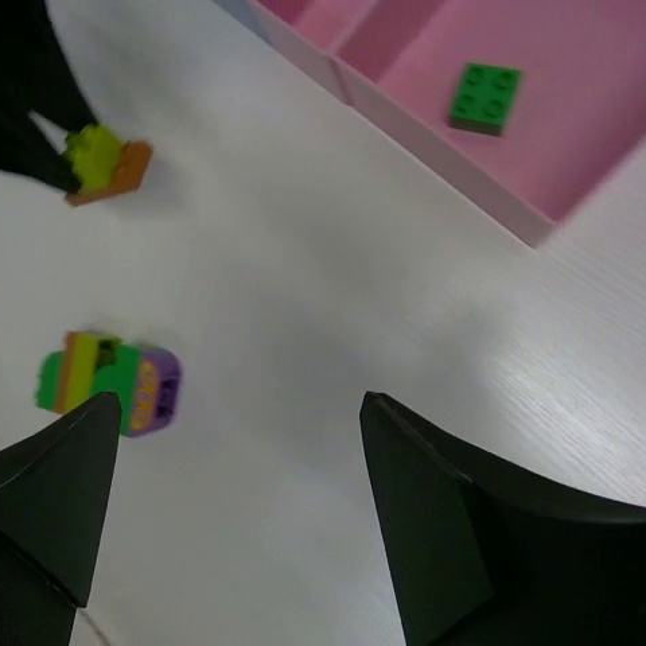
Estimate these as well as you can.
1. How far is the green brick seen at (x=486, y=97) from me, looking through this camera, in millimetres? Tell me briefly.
In camera coordinates, the green brick seen at (x=486, y=97) has a depth of 300 mm.
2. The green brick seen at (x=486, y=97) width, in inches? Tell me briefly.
To fit around the green brick seen at (x=486, y=97), the fingers should spread 1.2 in.
